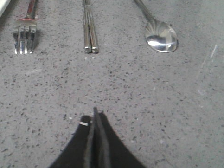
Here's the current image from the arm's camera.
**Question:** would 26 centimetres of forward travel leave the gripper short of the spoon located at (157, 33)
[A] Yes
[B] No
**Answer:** [B] No

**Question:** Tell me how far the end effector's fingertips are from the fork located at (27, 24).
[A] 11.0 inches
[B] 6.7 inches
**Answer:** [B] 6.7 inches

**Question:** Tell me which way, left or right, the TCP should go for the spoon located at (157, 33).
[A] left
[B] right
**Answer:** [B] right

